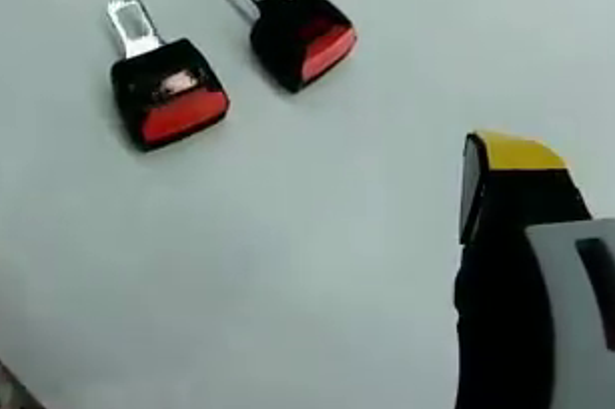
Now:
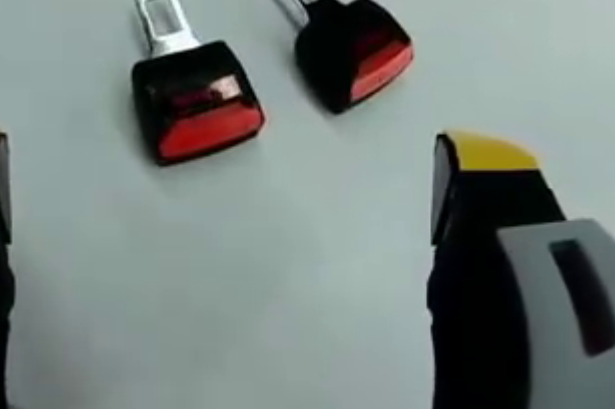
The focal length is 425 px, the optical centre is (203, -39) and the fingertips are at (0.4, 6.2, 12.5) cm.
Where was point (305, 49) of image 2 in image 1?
[259, 40]
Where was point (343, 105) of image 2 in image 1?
[298, 85]
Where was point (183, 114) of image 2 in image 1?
[158, 105]
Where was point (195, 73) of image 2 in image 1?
[166, 68]
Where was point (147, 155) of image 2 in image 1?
[129, 142]
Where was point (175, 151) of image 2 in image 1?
[154, 136]
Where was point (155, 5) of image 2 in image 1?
[124, 14]
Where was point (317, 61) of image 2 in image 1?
[271, 49]
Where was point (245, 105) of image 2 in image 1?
[211, 92]
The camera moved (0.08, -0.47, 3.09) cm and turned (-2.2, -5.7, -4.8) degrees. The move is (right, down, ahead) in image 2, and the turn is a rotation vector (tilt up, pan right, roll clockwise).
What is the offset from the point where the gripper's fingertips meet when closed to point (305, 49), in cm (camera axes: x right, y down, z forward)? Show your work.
In image 1: (259, 40)
Lens distortion: too large to triangulate
Depth ≈ 20.8 cm
Right of the camera ≈ 5.2 cm
Down from the camera ≈ 4.5 cm
Offset = (right, down, depth) - fingertips = (5.2, 4.5, 20.8) - (0.4, 6.2, 12.5) = (4.8, -1.7, 8.3) cm
Is that point where the fingertips would close? no
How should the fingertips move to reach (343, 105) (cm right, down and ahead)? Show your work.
In image 1: (298, 85)
Lens distortion: too large to triangulate
Depth ≈ 19.5 cm
Right of the camera ≈ 7.0 cm
Down from the camera ≈ 7.2 cm
Offset = (right, down, depth) - fingertips = (7.0, 7.2, 19.5) - (0.4, 6.2, 12.5) = (6.6, 1.0, 7.0) cm
Is that point where the fingertips would close? no
